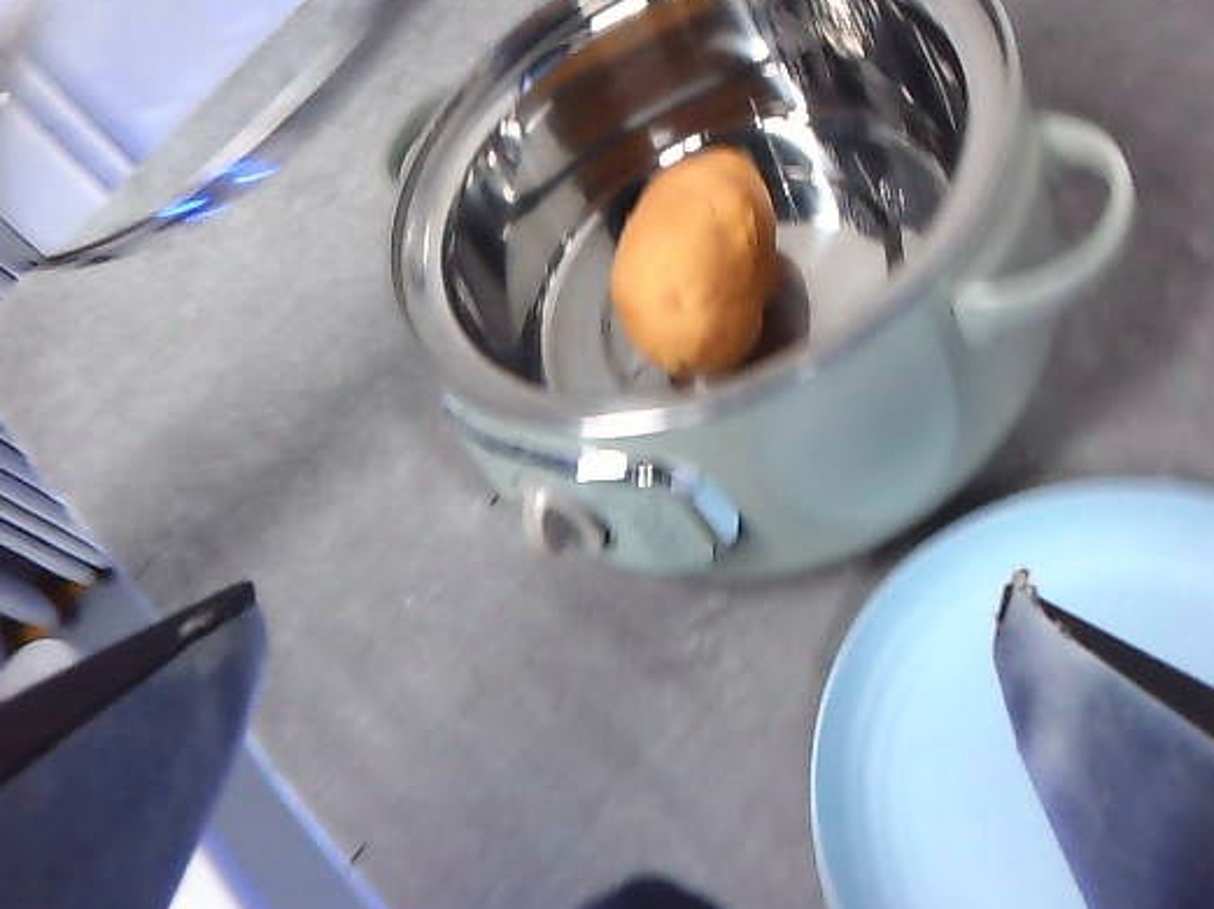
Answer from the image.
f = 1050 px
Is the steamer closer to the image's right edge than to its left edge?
yes
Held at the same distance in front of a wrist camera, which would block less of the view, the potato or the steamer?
the potato
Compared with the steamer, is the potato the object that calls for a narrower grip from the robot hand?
yes
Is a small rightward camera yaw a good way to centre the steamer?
yes
